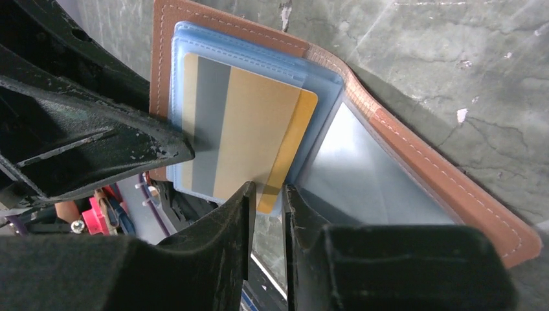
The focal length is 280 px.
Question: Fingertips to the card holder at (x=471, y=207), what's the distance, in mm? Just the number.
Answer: 91

